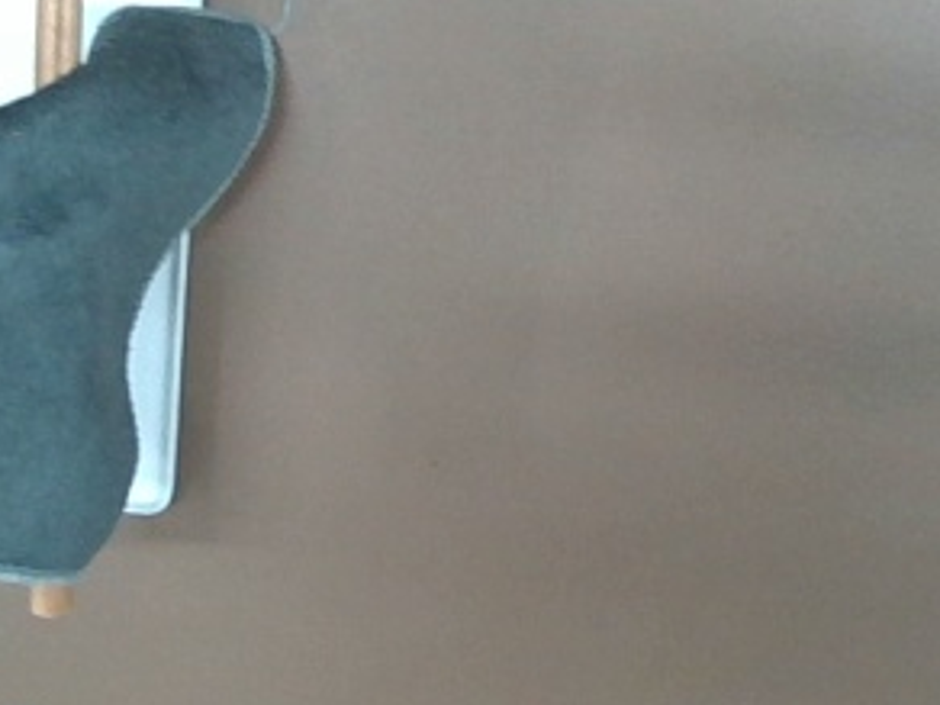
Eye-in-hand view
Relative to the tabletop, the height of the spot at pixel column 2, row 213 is 4.8 in.
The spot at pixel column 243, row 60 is 0.9 in above the tabletop.
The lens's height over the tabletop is 20.1 in.
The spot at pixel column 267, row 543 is 0.0 in above the tabletop.
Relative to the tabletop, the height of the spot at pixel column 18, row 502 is 4.4 in.
